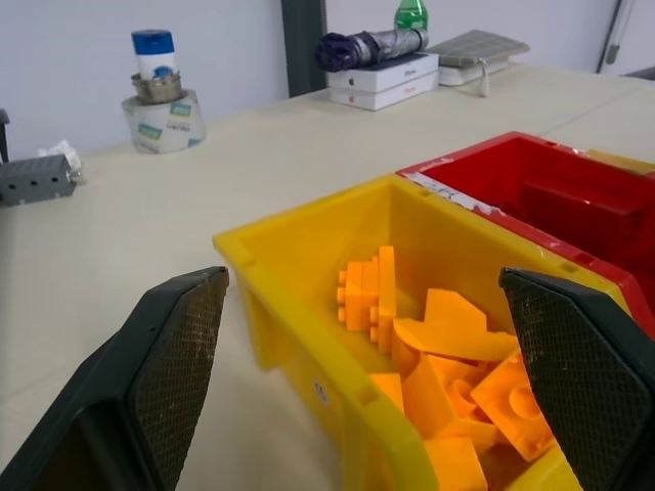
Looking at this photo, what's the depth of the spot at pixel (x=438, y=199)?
~22.3 cm
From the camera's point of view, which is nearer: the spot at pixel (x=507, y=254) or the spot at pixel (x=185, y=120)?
The spot at pixel (x=507, y=254)
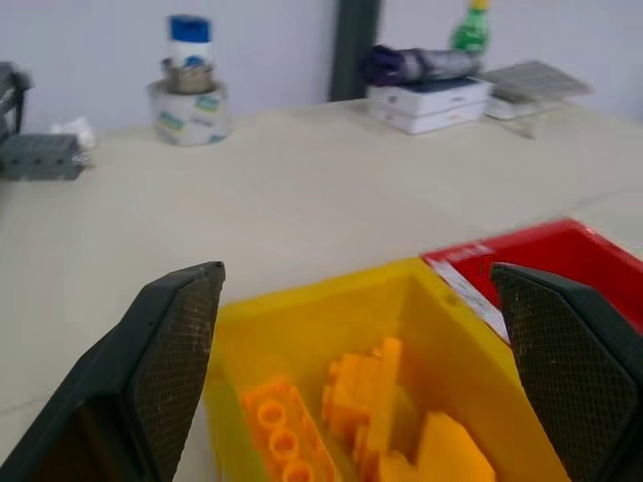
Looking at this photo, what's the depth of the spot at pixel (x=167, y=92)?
~45.3 cm
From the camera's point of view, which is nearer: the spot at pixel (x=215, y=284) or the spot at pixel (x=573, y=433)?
The spot at pixel (x=573, y=433)
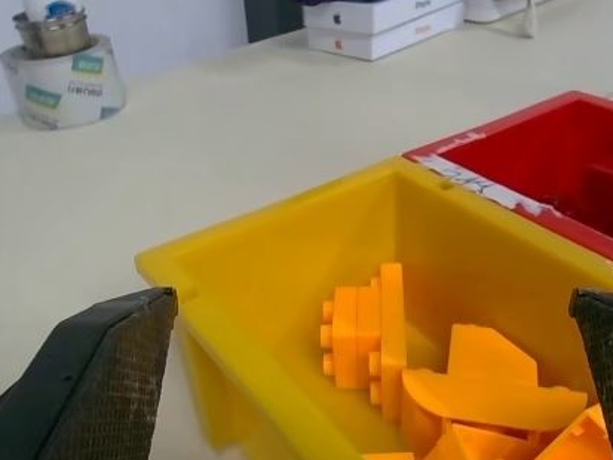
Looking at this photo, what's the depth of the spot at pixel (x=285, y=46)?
~68.1 cm
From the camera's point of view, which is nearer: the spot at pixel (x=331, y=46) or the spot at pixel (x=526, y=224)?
The spot at pixel (x=526, y=224)
